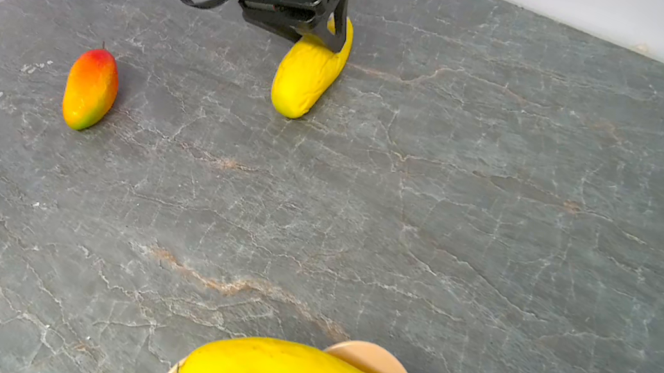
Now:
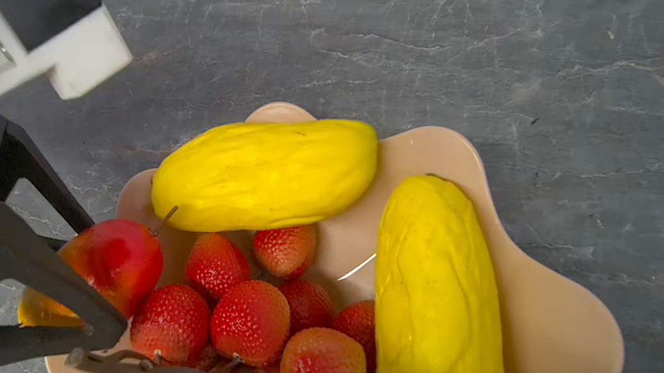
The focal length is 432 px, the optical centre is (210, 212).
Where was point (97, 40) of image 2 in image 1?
moved
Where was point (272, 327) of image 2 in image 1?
out of view
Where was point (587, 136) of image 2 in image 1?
out of view
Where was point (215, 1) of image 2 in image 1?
[310, 136]
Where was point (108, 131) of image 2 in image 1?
[157, 227]
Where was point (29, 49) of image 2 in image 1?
moved
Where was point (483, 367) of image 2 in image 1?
out of view
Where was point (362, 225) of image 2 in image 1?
out of view
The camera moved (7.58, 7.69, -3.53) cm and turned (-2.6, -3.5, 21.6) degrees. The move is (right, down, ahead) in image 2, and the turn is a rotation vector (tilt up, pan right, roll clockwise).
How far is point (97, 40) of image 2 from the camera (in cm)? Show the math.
Same point in image 1: it moved, so can't triangulate
Estimated depth ≈ 14.6 cm
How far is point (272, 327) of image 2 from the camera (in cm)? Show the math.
Same point in image 1: out of view, so can't triangulate
Estimated depth ≈ 19.4 cm
